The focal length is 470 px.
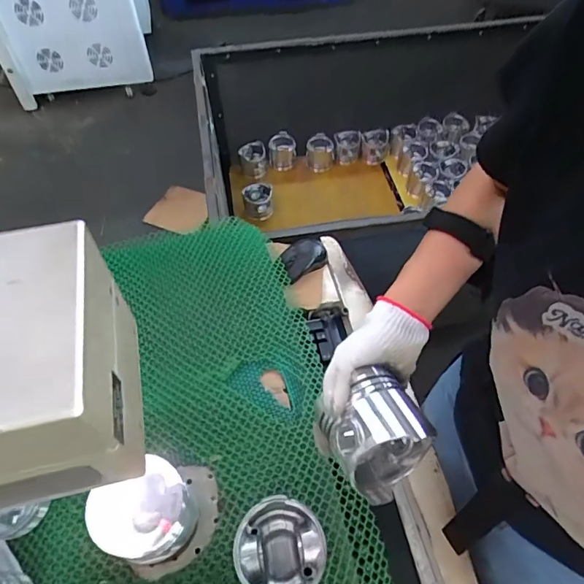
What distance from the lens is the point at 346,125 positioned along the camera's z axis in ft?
4.918

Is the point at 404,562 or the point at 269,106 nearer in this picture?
the point at 404,562

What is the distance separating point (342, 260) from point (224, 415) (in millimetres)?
364

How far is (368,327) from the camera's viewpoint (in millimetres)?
448

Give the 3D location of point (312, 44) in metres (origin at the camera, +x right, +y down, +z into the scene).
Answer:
(0.055, -0.681, 1.294)

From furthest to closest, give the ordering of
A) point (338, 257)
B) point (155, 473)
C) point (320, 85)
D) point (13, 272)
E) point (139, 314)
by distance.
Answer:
point (320, 85) > point (338, 257) > point (139, 314) > point (155, 473) > point (13, 272)

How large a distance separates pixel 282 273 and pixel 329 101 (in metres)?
0.844

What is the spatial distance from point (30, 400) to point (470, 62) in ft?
5.138

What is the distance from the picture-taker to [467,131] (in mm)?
1522

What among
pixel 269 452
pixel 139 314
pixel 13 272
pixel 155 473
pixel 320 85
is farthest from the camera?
pixel 320 85

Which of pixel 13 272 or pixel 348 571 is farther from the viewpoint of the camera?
pixel 348 571

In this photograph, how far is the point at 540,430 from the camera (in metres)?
0.304

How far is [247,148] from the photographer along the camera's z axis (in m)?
1.482

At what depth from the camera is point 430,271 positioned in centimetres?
46.7

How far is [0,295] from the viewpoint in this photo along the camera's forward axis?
0.645ft

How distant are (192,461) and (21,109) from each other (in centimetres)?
235.3

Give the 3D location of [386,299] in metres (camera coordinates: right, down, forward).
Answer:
(0.094, 0.008, 0.465)

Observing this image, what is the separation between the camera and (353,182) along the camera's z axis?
1.527 m

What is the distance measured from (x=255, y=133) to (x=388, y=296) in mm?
1210

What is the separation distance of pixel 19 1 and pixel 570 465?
2.416 m

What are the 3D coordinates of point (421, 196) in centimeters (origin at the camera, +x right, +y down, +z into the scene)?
(38.8, -28.7, 140.6)

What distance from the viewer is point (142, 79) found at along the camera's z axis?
7.457ft

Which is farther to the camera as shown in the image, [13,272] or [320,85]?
[320,85]
